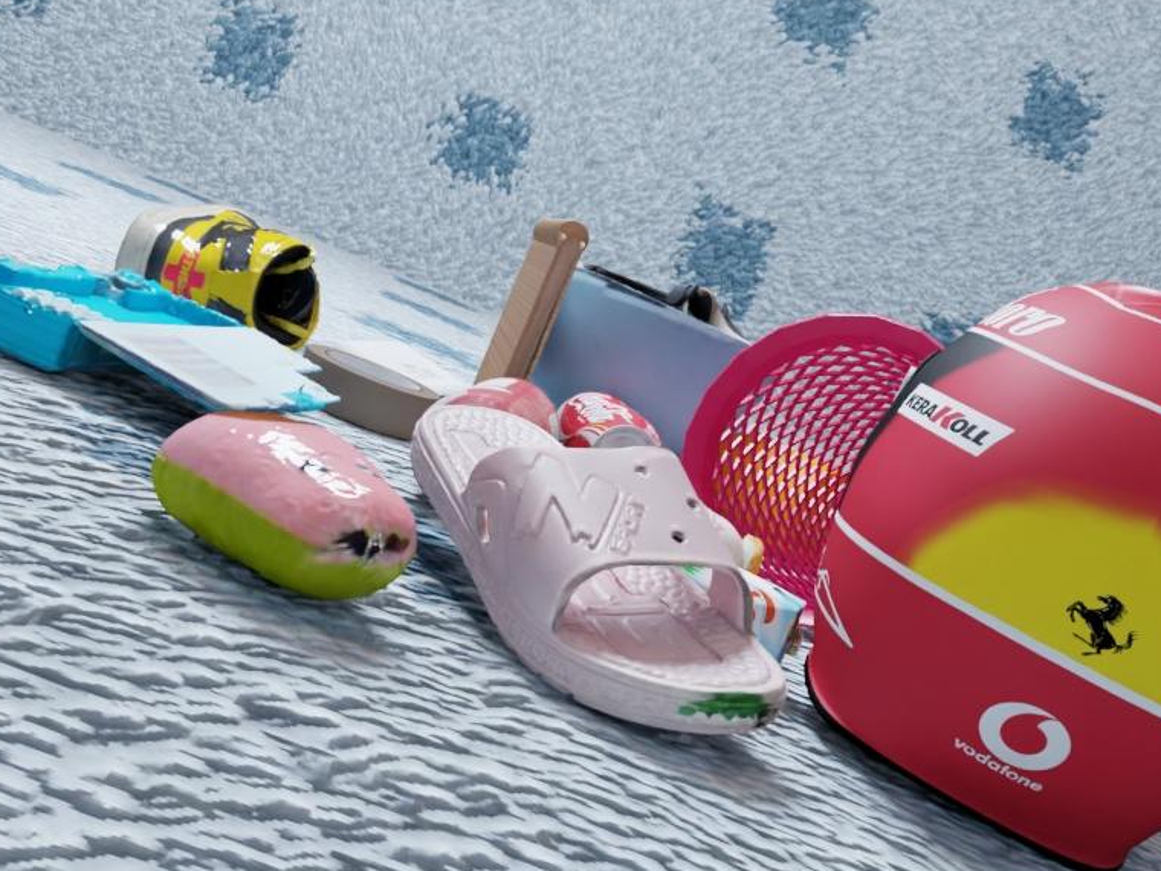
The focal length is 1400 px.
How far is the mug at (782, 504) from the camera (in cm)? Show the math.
Edge pixels: (814, 435), (814, 565)
Real span across the view ≈ 10.1 cm
Apparent span = 565 - 435 = 130 px
Depth = focal length * real span / apparent span = 1400 * 10.1 / 130 = 108.8 cm
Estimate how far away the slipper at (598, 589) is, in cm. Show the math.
Edge pixels: (421, 417), (775, 714)
Real span across the view ≈ 18.8 cm
Apparent span = sqrt((775 - 421)^2 + (714 - 417)^2) = 462 px
Depth = focal length * real span / apparent span = 1400 * 18.8 / 462 = 57.0 cm
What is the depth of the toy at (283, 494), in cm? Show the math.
Edge pixels: (170, 434), (405, 570)
Real span across the view ≈ 9.7 cm
Apparent span = sqrt((405 - 170)^2 + (570 - 434)^2) = 272 px
Depth = focal length * real span / apparent span = 1400 * 9.7 / 272 = 49.9 cm
